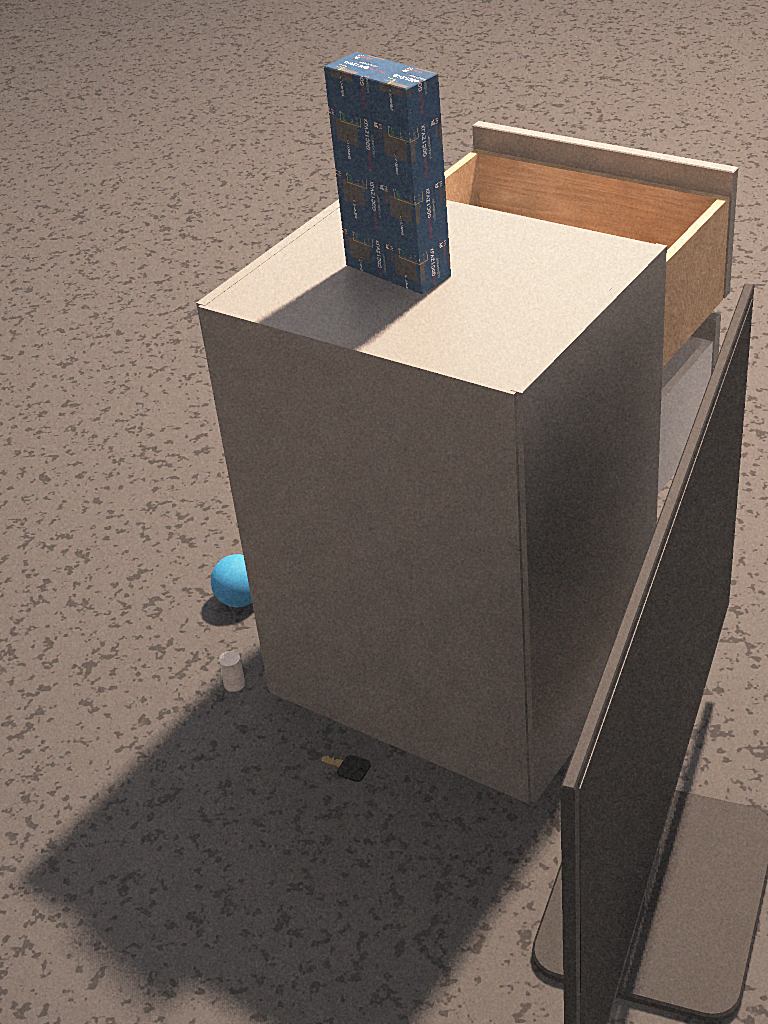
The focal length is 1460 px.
Query: Given the cylinder @ <231, 671> and the box @ <390, 169>, return the one closer to the camera.
1: the cylinder 2: the box
Result: 2: the box
Query: Work out how far the monitor @ <646, 759> is from the camera's viewpoint.
1: 0.72m 2: 1.01m 3: 1.43m 4: 2.02m
Result: 2: 1.01m
Query: As seen in the photo, which lies farther from the camera: the key @ <349, 767> or the surface at <210, 60>?
1: the key @ <349, 767> 2: the surface at <210, 60>
Result: 2: the surface at <210, 60>
Query: At what distance from the camera does the surface at <558, 257> appear?
1: 1.21m 2: 3.89m 3: 2.17m
Result: 1: 1.21m
Query: camera to the surface at <539, 767> distance pls
1: 0.20m 2: 0.70m 3: 0.37m 4: 1.31m
Result: 4: 1.31m
